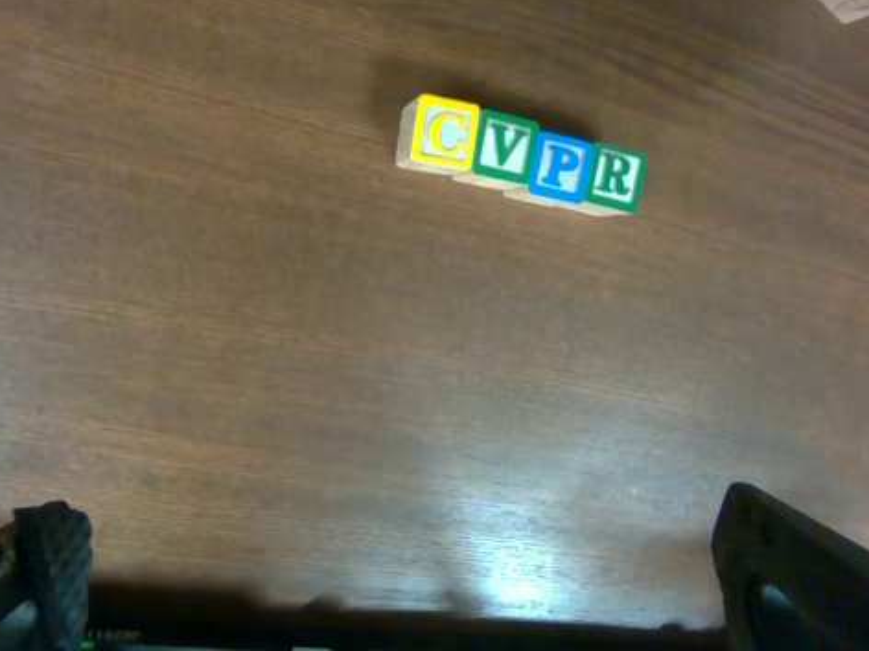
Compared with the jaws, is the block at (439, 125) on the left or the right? The block at (439, 125)? right.
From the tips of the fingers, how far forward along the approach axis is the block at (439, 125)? Close to 21.3 cm.
